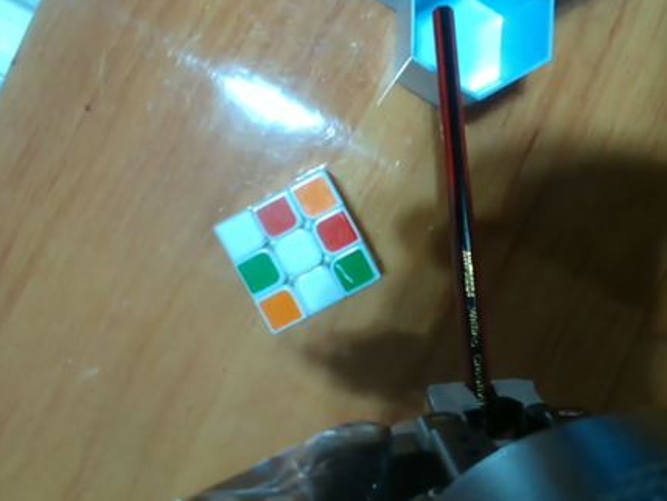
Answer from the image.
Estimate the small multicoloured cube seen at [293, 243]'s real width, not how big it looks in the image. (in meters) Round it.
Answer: 0.05 m.
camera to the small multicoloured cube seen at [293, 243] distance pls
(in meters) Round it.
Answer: 0.31 m.
